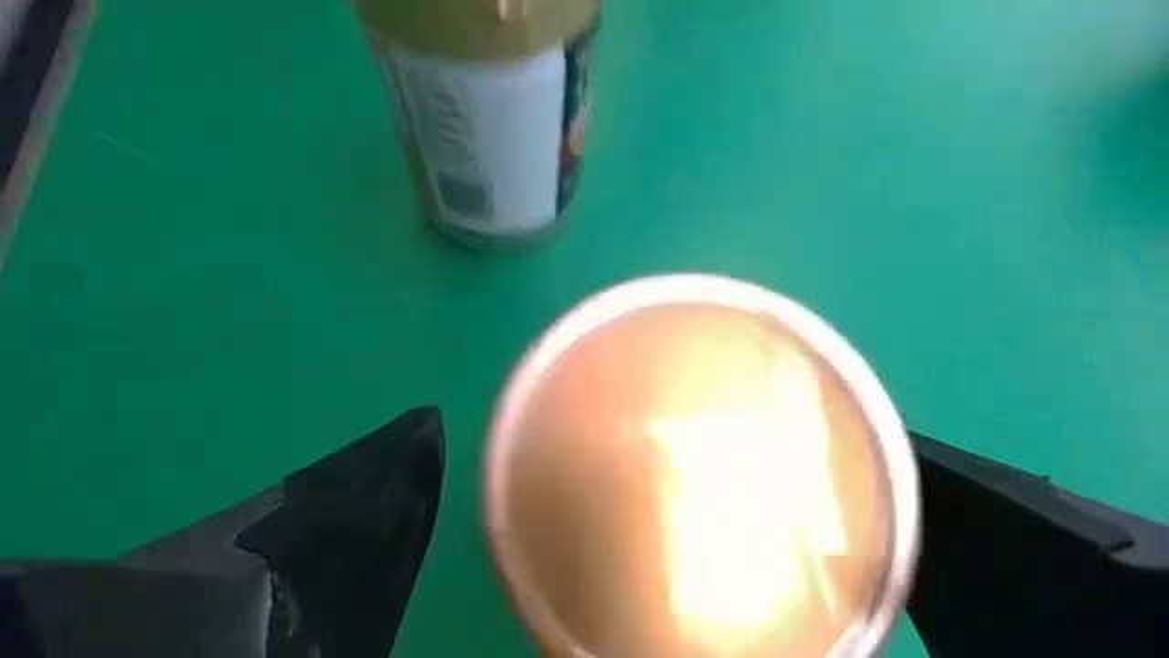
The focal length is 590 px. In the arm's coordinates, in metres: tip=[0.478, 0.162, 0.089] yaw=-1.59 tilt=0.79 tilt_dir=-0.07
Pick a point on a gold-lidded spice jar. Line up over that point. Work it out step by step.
Gold-lidded spice jar: at (700, 463)
Where the gripper would land: (648, 431)
Gap right in the picture ≈ 0.002 m
Gap up in the picture ≈ -0.011 m
Picture right, in the arm's axes = (cos(yaw), sin(yaw)) = (cos(-1.59), sin(-1.59)) = (-0.019, -1.000)
Picture up, in the arm's axes = (-sin(yaw), cos(yaw)) = (1.000, -0.019)
Move = gap right × picture right + gap up × picture up = 0.002 × (-0.019, -1.000) + (-0.011) × (1.000, -0.019) = (-0.011, -0.002) m
New position = tip + move = (0.478, 0.162) + (-0.011, -0.002) = (0.467, 0.160) m
Distance to move = √((-0.011)² + (-0.002)²) = 0.011 m
Lined up before the move (within 0.02 m)? 0.011 < 0.02, so yes
